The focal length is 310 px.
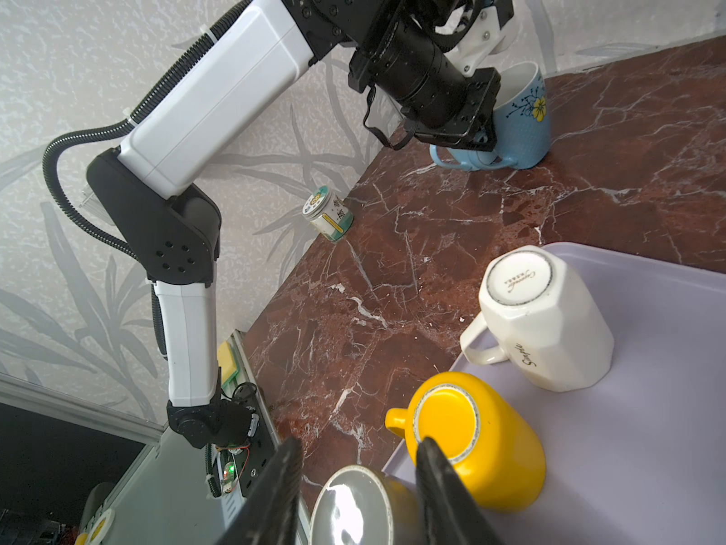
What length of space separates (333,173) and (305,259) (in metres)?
0.240

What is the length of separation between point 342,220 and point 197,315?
39.1 cm

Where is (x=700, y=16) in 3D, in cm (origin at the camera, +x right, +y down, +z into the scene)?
(41.7, -29.7, 39.6)

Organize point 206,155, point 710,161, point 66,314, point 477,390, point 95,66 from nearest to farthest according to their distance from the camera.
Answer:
point 477,390, point 206,155, point 710,161, point 95,66, point 66,314

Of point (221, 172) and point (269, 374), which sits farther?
point (221, 172)

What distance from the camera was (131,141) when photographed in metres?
0.246

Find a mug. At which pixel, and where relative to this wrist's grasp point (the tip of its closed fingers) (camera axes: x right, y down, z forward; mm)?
(526, 113), offset (197, -227, 277)

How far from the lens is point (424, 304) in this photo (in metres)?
0.432

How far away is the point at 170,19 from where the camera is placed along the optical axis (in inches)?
22.76

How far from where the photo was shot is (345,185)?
33.48 inches

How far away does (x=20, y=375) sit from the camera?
1.947 feet

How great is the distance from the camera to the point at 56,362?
0.619 metres

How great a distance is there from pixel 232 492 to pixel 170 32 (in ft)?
2.563

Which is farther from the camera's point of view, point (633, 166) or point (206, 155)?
point (633, 166)

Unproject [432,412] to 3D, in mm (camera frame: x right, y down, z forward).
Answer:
(52, 99, 232)

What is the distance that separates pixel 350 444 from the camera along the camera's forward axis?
1.263 ft

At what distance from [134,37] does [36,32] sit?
13.9 centimetres

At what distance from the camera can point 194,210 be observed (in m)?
0.310
